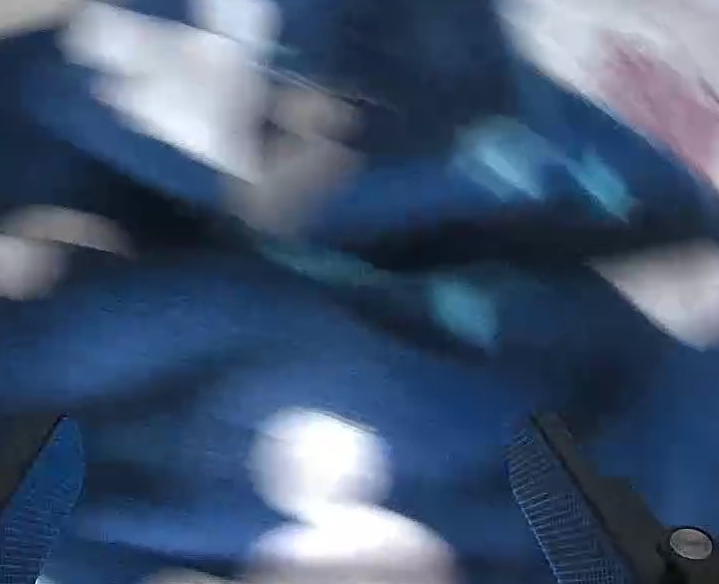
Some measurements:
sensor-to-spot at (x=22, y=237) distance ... 19.2 centimetres
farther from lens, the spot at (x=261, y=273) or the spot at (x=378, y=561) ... the spot at (x=261, y=273)
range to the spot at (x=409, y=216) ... 20.2 centimetres
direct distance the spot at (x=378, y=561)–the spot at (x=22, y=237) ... 15.7 centimetres
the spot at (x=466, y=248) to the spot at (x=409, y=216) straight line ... 2.2 centimetres
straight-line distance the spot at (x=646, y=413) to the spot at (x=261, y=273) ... 13.5 centimetres
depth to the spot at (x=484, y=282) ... 20.1 centimetres
